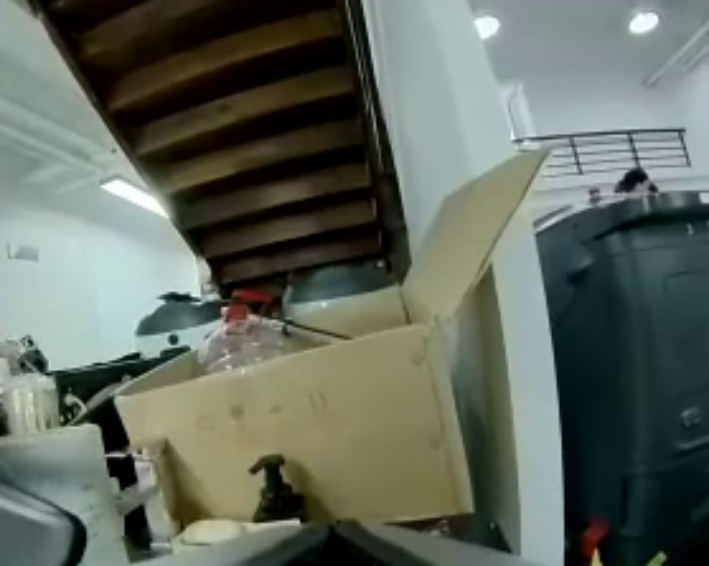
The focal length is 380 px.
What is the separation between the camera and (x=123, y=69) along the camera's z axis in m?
1.58

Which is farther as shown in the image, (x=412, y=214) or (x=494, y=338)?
(x=412, y=214)

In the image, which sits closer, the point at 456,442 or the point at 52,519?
the point at 52,519

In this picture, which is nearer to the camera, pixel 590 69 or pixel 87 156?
pixel 87 156

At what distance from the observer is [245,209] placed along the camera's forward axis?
2221 mm

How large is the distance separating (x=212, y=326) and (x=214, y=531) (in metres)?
1.17

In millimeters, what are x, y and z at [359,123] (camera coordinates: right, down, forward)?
(31, -832, 1949)

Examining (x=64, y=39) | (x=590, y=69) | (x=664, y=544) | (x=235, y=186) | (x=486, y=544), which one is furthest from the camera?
(x=590, y=69)

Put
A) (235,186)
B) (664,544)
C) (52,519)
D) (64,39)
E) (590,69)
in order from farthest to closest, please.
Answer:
1. (590,69)
2. (235,186)
3. (64,39)
4. (664,544)
5. (52,519)

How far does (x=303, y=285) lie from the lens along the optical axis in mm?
1613

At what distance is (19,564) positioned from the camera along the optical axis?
80 mm

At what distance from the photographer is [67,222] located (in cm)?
279.4

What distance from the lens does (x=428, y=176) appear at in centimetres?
128.5

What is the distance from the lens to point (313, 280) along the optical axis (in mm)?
1608

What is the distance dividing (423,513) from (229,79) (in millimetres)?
1898

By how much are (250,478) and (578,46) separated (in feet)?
23.48

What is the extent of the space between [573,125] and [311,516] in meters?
6.72

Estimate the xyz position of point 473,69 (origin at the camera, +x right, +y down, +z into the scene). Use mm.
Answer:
(249, -448, 751)

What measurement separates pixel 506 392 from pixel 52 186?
341.5 cm

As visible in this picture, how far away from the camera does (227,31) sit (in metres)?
1.56

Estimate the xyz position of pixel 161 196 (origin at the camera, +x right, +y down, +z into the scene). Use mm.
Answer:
(-1108, -522, 2072)

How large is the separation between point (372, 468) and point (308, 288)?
1145 mm

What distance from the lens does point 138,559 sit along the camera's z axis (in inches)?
17.18
